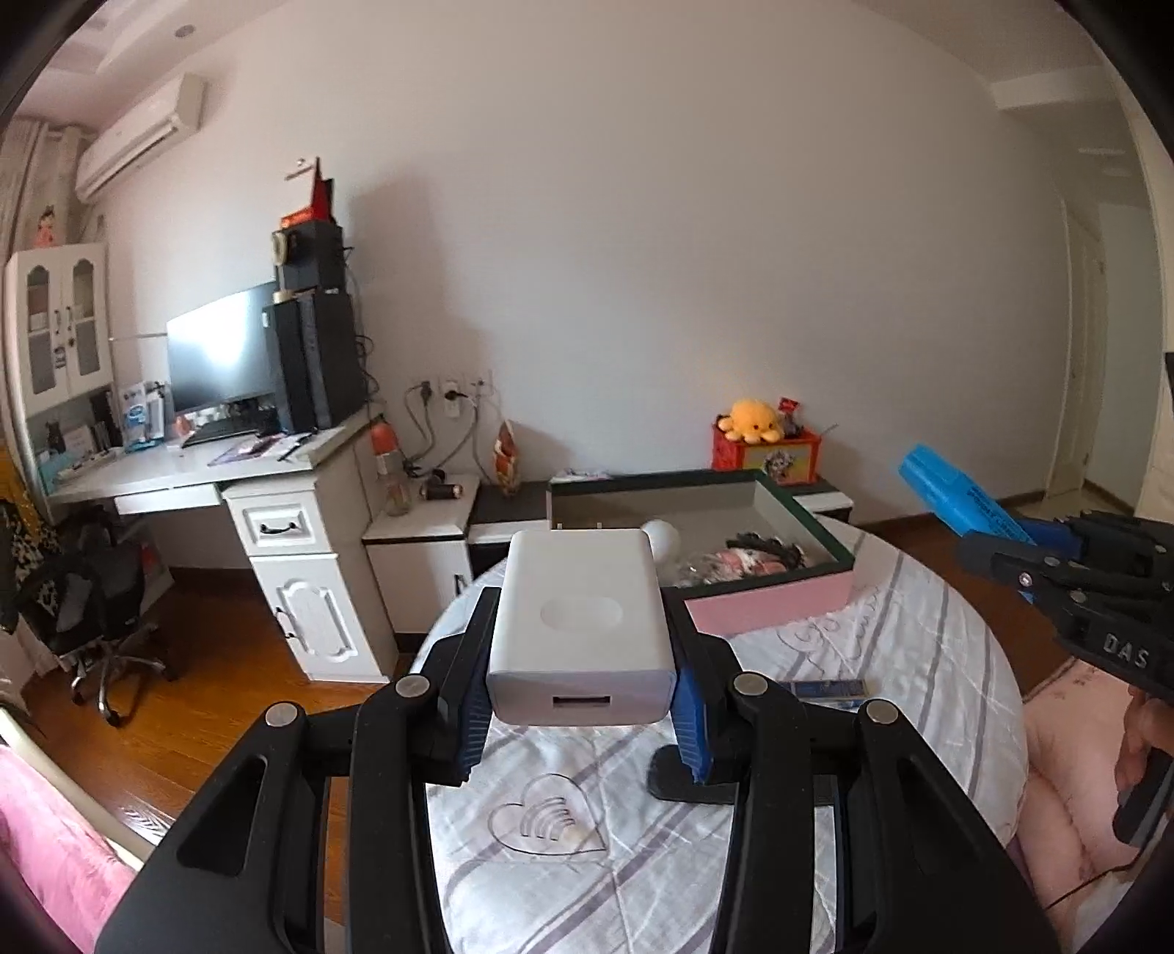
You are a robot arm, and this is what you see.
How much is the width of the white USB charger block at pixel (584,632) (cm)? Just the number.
4
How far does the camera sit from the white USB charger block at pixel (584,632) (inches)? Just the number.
4
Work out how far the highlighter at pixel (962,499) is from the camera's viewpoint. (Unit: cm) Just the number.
14
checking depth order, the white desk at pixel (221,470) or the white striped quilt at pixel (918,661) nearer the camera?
white striped quilt
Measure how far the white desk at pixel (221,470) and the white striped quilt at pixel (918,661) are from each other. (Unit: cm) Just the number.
132
